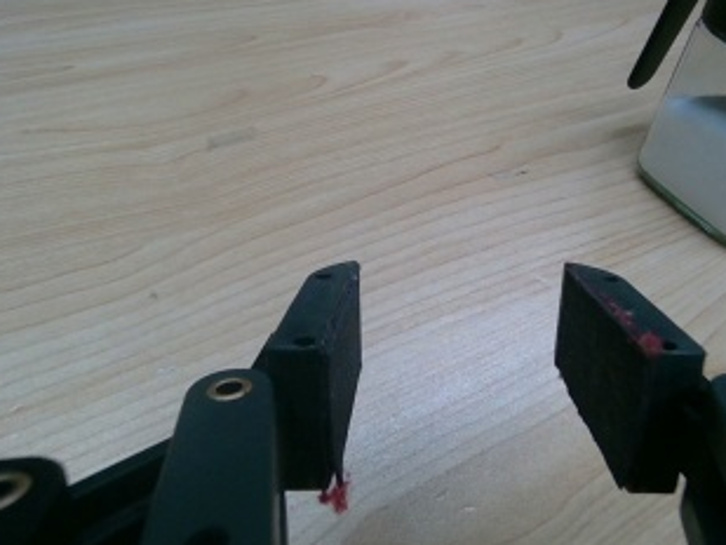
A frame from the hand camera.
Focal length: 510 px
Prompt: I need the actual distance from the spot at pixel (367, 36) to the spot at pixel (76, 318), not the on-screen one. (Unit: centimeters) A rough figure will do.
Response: 24 centimetres.

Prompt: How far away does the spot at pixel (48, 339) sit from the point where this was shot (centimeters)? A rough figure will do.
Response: 16 centimetres.

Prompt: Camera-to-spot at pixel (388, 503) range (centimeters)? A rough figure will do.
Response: 13 centimetres.

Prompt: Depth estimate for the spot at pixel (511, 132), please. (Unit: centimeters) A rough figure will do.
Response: 24 centimetres.

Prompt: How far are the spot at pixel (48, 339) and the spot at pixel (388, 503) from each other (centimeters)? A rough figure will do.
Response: 11 centimetres.

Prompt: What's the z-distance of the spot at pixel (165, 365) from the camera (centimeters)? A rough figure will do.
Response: 16 centimetres.

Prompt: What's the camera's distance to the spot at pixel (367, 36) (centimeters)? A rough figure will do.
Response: 32 centimetres.

